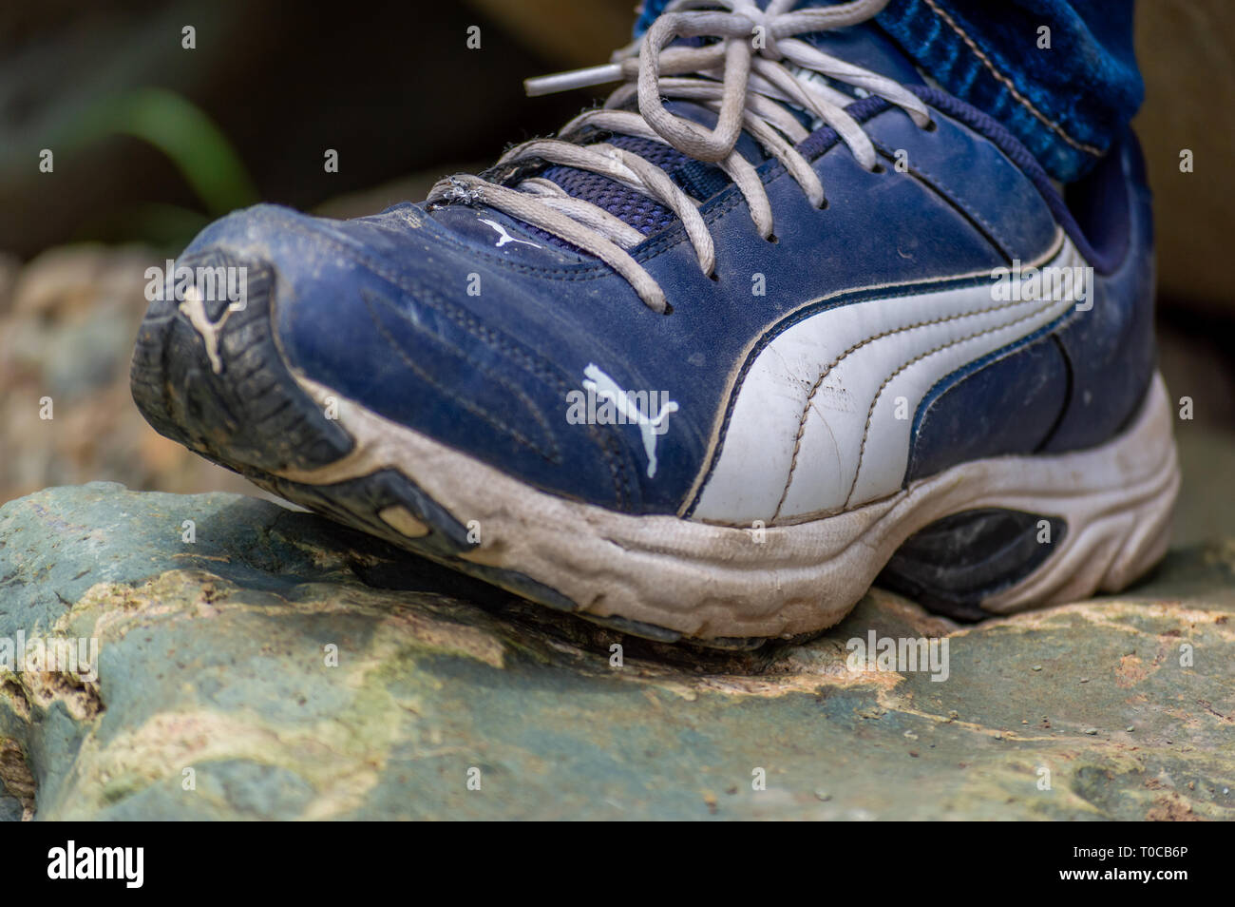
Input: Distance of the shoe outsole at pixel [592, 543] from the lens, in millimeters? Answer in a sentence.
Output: Seen from the camera, the shoe outsole at pixel [592, 543] lies at a depth of 383 millimetres.
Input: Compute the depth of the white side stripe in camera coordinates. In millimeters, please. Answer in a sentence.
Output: The white side stripe lies at roughly 424 millimetres from the camera.
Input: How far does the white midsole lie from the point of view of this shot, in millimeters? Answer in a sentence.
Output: Along the camera's viewing axis, the white midsole is 412 millimetres out.
